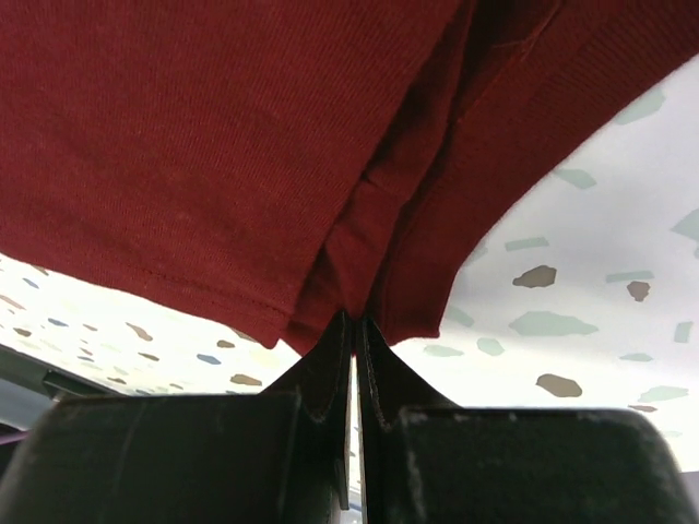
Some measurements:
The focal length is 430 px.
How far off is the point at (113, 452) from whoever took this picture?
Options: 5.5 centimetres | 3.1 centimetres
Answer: 3.1 centimetres
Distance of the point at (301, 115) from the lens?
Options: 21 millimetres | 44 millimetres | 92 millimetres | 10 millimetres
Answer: 92 millimetres
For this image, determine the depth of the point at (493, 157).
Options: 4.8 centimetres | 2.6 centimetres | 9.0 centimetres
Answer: 9.0 centimetres
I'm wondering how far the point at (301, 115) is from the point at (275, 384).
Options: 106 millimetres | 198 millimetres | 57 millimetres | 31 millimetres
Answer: 57 millimetres
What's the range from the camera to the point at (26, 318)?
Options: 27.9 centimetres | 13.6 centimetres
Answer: 27.9 centimetres
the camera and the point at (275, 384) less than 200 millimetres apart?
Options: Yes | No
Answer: Yes
